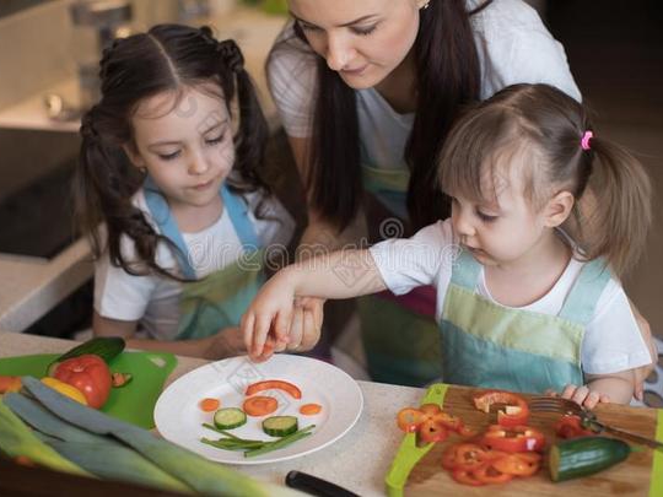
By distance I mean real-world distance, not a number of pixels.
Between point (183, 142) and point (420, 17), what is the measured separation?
1.25 feet

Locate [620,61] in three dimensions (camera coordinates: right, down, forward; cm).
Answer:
(78, -51, 280)

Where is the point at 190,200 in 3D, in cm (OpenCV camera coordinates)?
(-22, -7, 159)

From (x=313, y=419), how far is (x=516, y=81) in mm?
534

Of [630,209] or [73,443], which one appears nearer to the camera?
[73,443]

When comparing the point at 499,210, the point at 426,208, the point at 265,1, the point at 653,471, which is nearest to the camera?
the point at 653,471

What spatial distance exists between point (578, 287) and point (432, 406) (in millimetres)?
302

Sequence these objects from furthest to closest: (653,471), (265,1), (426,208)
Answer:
(265,1) > (426,208) > (653,471)

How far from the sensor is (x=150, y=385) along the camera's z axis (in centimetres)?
127

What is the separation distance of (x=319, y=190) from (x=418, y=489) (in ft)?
2.29

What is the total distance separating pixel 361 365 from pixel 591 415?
2.78 feet

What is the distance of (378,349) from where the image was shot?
5.87ft

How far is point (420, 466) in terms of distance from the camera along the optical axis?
104cm

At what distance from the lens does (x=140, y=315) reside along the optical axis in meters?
1.62

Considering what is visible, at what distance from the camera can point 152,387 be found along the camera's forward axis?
49.9 inches

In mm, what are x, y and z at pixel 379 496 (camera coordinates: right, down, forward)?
(49, 250, 1041)

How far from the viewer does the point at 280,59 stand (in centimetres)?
161

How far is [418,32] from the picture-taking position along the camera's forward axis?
1.40 meters

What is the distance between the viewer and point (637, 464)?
1.02 meters

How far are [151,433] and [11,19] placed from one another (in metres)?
1.36

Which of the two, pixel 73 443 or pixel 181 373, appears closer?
pixel 73 443

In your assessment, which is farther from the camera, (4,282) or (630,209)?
(4,282)

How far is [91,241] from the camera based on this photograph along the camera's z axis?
1.61 m
